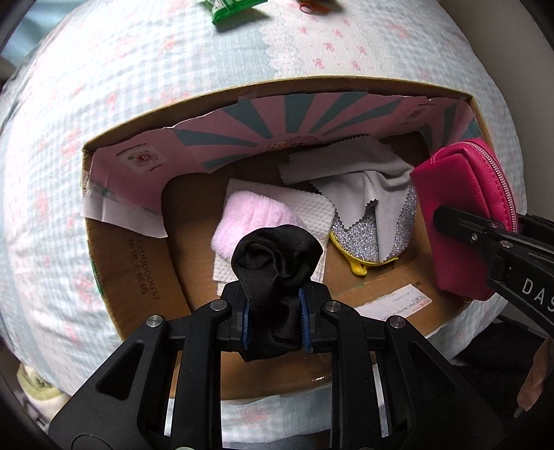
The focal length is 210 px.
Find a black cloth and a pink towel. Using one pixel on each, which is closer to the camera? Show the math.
Black cloth: at (272, 261), depth: about 8.9 cm
Pink towel: at (249, 211), depth: about 14.1 cm
Comparison: 8.9 < 14.1
Closer: black cloth
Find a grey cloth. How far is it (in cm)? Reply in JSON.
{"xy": [355, 172], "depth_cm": 17.3}
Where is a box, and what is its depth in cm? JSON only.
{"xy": [173, 283], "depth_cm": 16.3}
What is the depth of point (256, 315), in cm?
8.0
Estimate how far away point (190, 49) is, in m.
0.188
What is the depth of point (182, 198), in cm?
18.0
